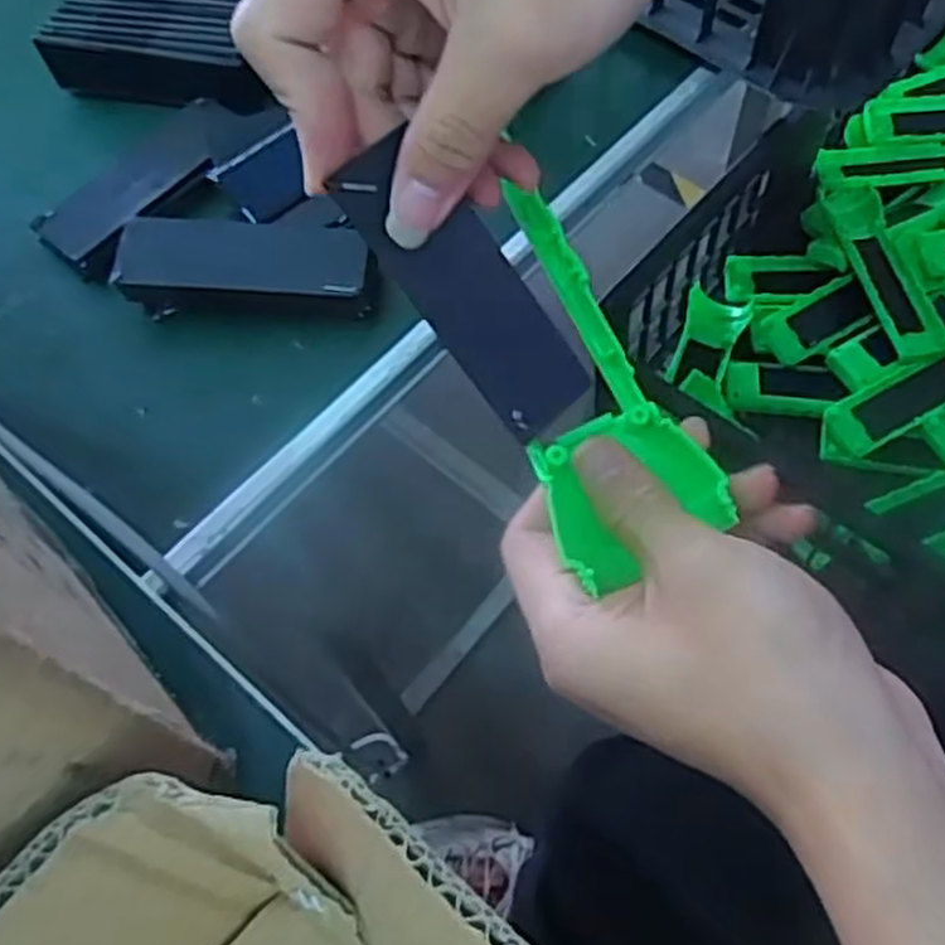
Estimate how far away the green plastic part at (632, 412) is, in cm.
27.4
